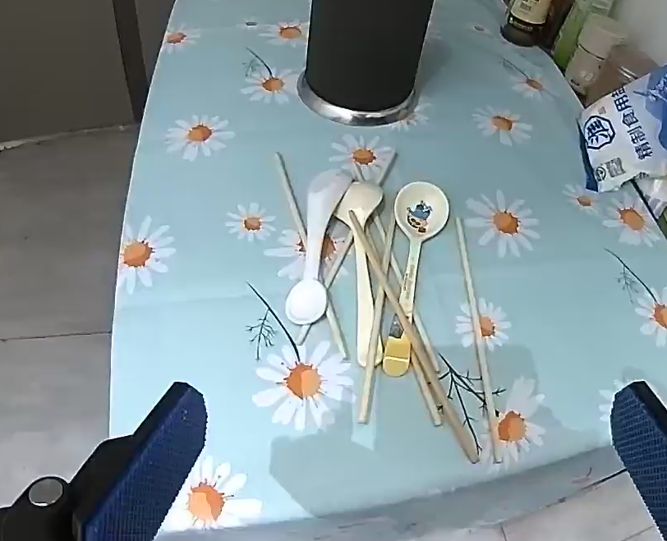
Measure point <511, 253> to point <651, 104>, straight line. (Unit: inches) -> 8.6
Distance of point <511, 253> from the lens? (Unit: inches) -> 14.9
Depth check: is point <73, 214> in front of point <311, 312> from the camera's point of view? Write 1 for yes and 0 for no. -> 0
